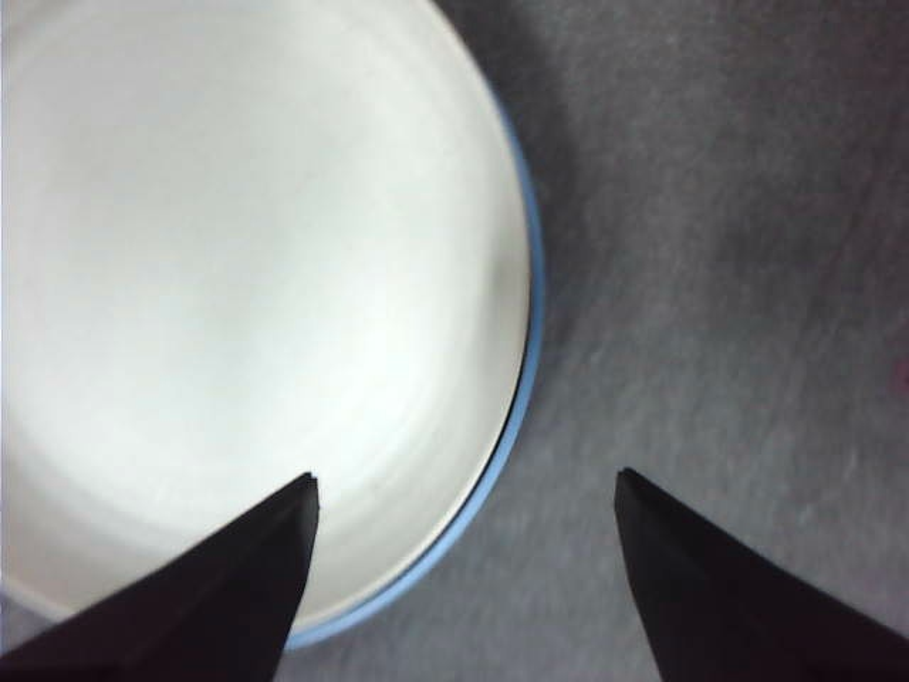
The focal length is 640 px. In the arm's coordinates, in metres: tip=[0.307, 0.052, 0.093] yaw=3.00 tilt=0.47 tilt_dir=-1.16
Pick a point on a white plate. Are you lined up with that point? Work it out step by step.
White plate: pixel (242, 284)
Where the gripper would land: (527, 444)
Error right in the image ~ -0.089 m
Error up in the image ~ 0.047 m
Image right, in the arm's axes = (cos(yaw), sin(yaw)) = (cos(3.00), sin(3.00)) = (-0.990, 0.141)
Image up, in the arm's axes = (-sin(yaw), cos(yaw)) = (-0.141, -0.990)
Move = error right * image right + error up * image up = -0.089 * (-0.990, 0.141) + 0.047 * (-0.141, -0.990) = (0.081, -0.059) m
New position = tip + move = (0.307, 0.052) + (0.081, -0.059) = (0.388, -0.007) m
Distance to move = sqrt(0.081**2 + (-0.059)**2) = 0.100 m
Lined up (within 0.02 m)? 0.100 >= 0.02, so no
